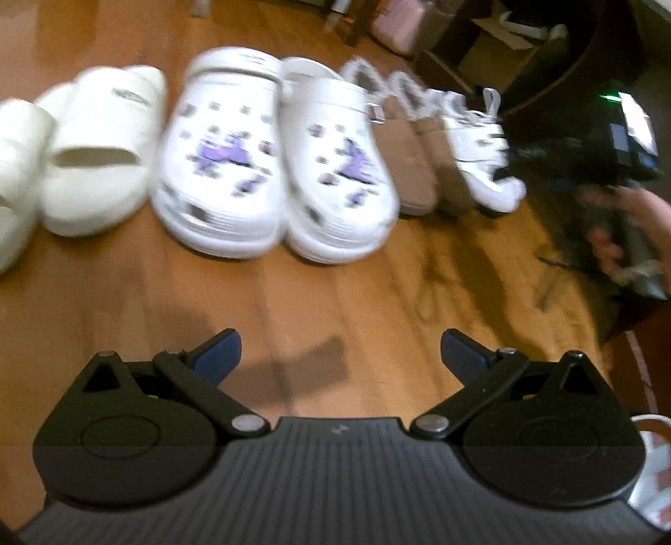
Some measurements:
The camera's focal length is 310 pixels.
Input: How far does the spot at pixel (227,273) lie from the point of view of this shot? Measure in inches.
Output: 10.0 in.
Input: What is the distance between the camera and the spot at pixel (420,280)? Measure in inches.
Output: Around 13.3 in.
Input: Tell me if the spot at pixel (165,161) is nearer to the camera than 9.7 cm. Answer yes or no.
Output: No.
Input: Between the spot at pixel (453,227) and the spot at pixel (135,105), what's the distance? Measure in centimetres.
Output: Approximately 41.9 cm.
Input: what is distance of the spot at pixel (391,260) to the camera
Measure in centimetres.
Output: 33.6 cm, roughly.
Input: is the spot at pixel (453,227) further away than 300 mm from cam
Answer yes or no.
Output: Yes.
